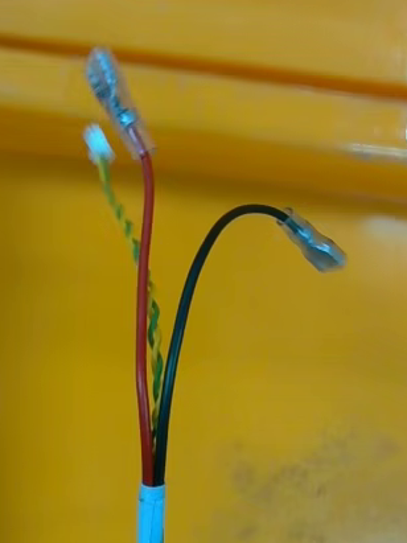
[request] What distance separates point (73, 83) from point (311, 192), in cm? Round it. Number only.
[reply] 11
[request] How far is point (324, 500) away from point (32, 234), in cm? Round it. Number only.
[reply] 18
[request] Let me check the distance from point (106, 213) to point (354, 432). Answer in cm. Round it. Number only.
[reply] 15
